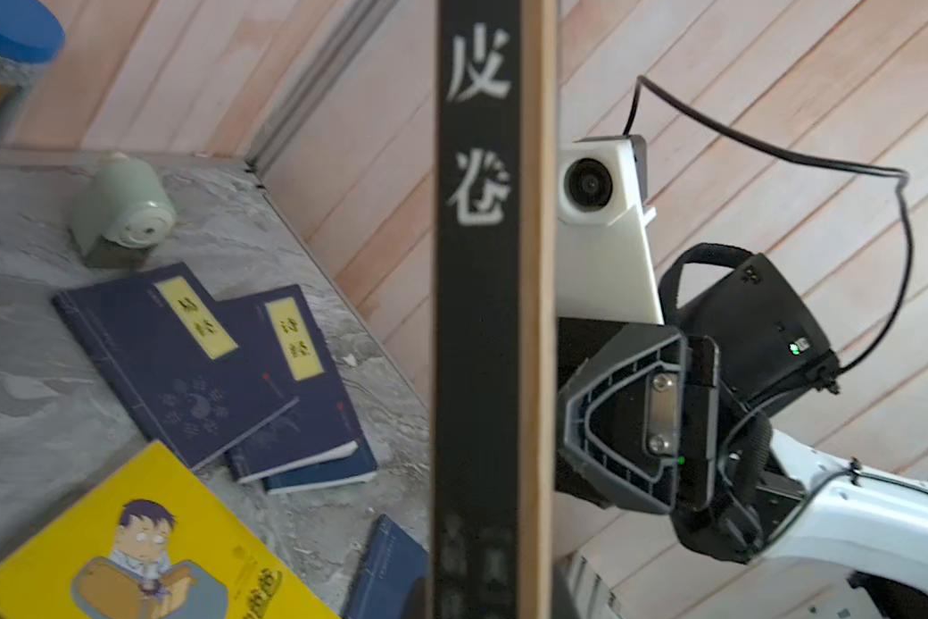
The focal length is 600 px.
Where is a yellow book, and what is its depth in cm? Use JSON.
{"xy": [146, 587], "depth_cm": 40.7}
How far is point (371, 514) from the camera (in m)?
0.610
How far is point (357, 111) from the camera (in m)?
0.861
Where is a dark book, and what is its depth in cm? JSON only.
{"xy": [200, 386], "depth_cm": 53.7}
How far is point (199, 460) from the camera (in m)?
0.496
